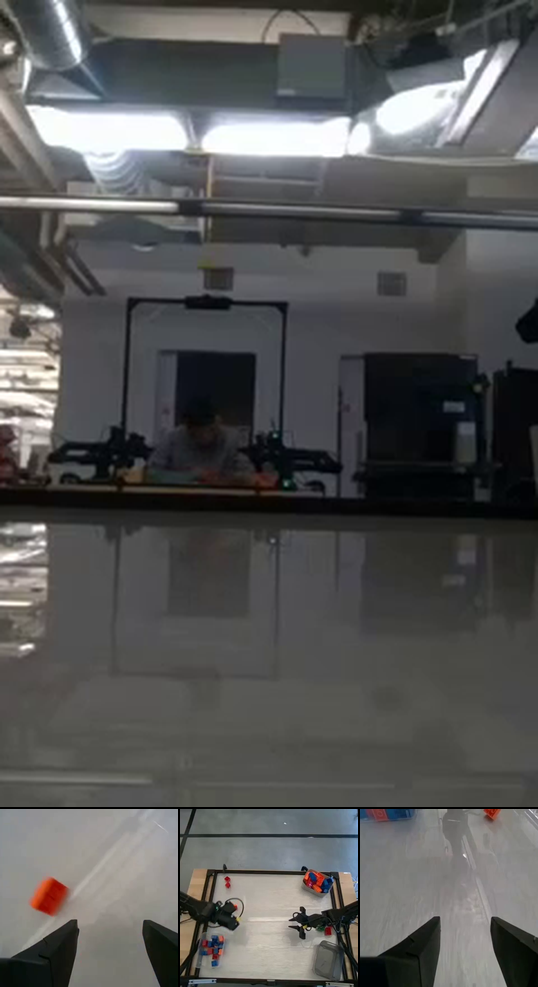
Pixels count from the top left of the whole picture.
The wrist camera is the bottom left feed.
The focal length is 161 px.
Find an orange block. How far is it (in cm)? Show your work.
Pixel: (49, 895)
Endpoints: (41, 911), (57, 881)
Span in pixels = sqrt((57 - 41)^2 + (911 - 881)^2) = 34 px
True span: about 4.6 cm
Depth = focal length * true span / span in pixels = 161 * 4.6 / 34 = 21.8 cm
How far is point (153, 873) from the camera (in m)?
0.238
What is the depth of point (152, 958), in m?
0.090
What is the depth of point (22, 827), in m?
0.266
